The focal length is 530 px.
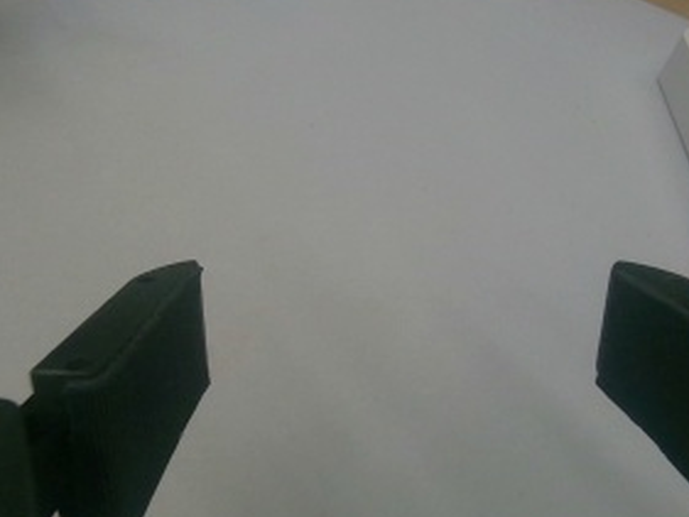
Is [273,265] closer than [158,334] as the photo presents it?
No

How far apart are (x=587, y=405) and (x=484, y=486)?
0.050m

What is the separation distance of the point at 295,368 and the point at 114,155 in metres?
0.160

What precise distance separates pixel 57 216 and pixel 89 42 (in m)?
0.165

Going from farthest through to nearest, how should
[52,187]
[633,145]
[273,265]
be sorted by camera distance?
[633,145] → [52,187] → [273,265]

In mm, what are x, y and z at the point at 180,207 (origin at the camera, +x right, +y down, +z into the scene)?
(-78, -25, 253)

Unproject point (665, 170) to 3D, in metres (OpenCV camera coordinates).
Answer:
(0.165, -0.045, 0.273)

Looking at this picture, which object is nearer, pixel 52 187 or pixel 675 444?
pixel 675 444

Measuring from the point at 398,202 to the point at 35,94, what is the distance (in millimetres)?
227

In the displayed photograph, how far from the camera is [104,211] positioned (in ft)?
0.822

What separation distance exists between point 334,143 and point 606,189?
0.457 ft

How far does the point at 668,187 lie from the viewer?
0.870ft

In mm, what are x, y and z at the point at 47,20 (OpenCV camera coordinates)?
(-208, -167, 369)

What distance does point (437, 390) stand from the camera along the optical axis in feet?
0.638

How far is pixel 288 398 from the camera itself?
0.629 feet

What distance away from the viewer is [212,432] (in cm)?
18.3

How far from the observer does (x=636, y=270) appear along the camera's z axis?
0.092m

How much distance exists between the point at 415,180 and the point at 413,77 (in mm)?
94

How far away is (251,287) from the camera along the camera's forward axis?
22.3 cm

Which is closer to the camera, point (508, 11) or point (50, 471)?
point (50, 471)

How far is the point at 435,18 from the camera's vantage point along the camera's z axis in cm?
37.5

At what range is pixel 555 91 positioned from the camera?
1.042 feet

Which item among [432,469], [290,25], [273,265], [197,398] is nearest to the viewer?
[197,398]
